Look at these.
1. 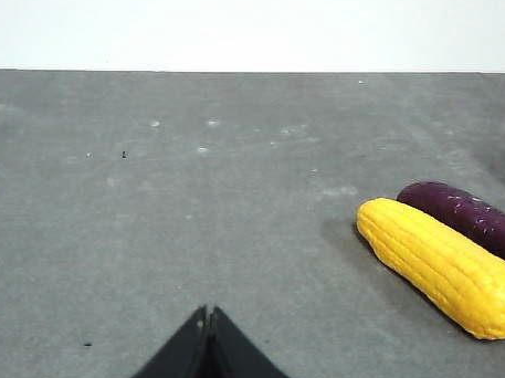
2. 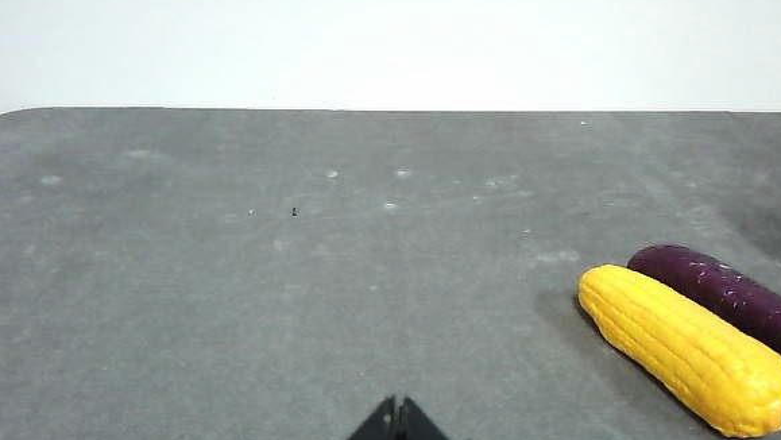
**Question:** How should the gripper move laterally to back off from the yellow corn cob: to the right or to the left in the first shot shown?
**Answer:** Left.

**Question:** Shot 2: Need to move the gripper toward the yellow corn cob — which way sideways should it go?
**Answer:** Right.

